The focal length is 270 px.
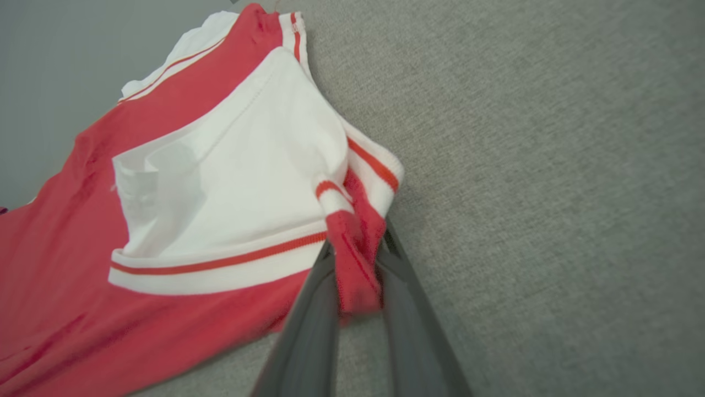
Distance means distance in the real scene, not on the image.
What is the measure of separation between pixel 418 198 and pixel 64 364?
0.20 m

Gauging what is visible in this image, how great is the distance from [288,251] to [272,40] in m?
0.13

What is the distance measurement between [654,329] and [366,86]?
5.42 inches

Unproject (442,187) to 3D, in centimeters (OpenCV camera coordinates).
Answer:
(3.4, -0.4, 10.4)

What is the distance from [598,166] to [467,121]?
0.05 metres

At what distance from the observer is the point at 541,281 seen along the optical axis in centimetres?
8.4

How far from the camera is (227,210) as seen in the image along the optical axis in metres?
0.13

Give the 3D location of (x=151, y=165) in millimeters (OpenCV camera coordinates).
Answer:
(-101, -16, 135)

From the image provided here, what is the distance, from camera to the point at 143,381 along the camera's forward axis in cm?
12.0

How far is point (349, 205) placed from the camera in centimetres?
9.0

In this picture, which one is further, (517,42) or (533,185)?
(517,42)

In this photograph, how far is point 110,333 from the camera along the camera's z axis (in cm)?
12.8

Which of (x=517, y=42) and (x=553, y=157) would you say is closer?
(x=553, y=157)

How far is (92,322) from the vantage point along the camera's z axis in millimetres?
139

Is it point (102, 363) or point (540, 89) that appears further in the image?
point (102, 363)

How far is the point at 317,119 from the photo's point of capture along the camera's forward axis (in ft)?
0.39

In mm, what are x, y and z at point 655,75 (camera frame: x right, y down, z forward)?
(107, -44, 90)

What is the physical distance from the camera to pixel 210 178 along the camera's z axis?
141 millimetres

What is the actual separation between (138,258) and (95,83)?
2.380ft

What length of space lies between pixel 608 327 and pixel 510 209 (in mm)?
43

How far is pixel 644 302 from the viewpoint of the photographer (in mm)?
74
